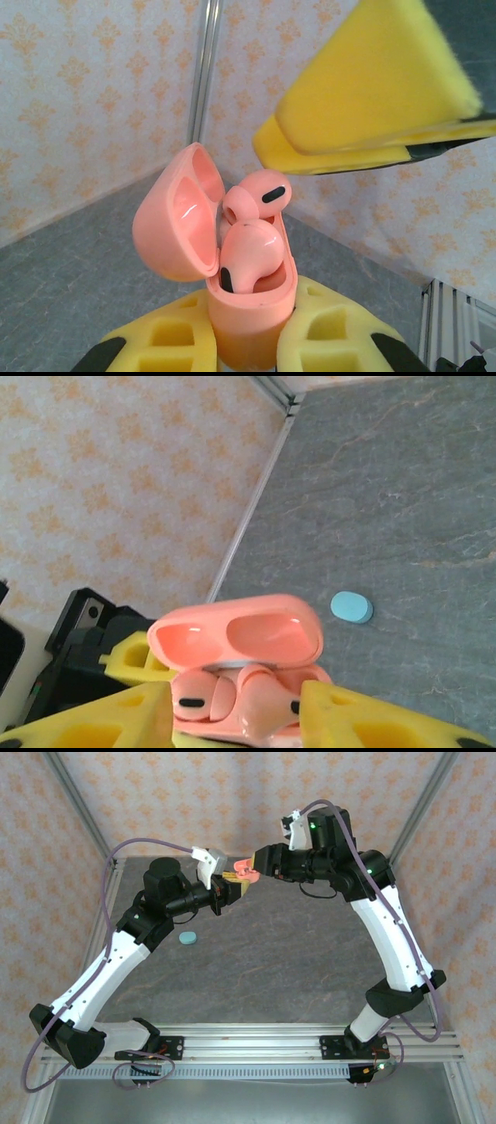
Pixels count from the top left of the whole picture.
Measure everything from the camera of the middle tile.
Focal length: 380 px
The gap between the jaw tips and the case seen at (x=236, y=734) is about 2.6 centimetres.
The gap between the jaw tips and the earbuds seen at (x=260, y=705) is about 1.7 centimetres.
